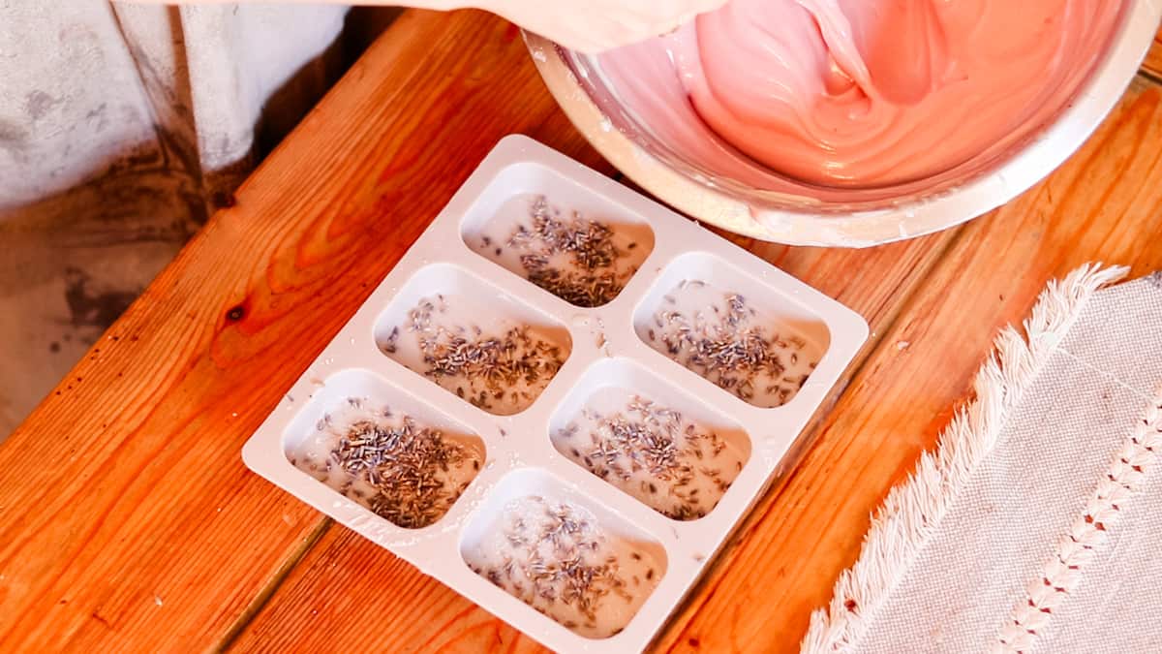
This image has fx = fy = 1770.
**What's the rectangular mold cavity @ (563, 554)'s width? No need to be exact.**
Roughly 2 inches.

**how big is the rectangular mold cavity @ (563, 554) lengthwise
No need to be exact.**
Roughly 3 inches.

